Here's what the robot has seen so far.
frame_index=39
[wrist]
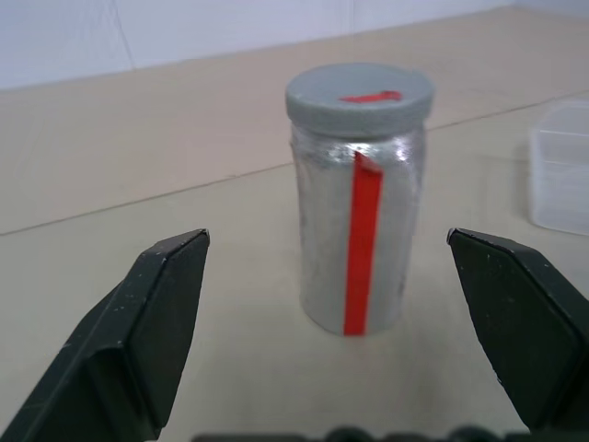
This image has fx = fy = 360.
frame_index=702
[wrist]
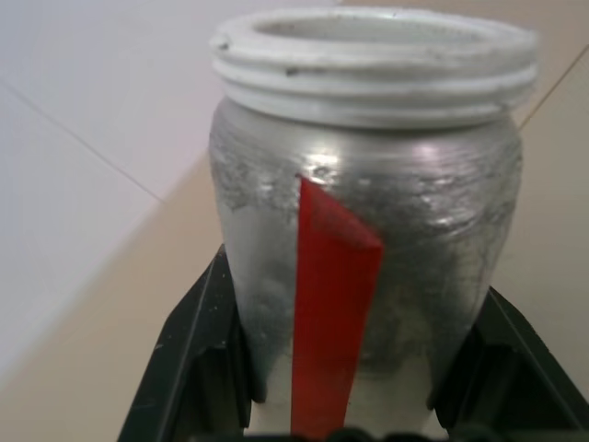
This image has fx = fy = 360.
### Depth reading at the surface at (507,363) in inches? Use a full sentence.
Seen from the camera, the surface at (507,363) lies at a depth of 2.4 inches.

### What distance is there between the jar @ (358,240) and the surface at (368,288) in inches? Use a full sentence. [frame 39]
The jar @ (358,240) and the surface at (368,288) are 1.1 inches apart.

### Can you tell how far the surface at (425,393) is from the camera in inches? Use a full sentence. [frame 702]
The camera is separated from the surface at (425,393) by 2.5 inches.

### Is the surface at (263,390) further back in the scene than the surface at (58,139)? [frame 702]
no

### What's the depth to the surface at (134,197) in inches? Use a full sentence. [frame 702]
By my estimate, the surface at (134,197) is 21.4 inches from the camera.

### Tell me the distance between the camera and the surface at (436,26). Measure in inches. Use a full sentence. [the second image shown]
Along the camera's viewing axis, the surface at (436,26) is 2.5 inches out.

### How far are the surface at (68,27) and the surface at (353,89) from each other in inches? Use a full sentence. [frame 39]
Measured in 3D, the distance from the surface at (68,27) to the surface at (353,89) is 24.8 inches.

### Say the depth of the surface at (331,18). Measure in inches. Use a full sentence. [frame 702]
The camera is separated from the surface at (331,18) by 2.6 inches.

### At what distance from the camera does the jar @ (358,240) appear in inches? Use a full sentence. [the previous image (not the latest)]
The picture puts the jar @ (358,240) at a depth of 5.1 inches.

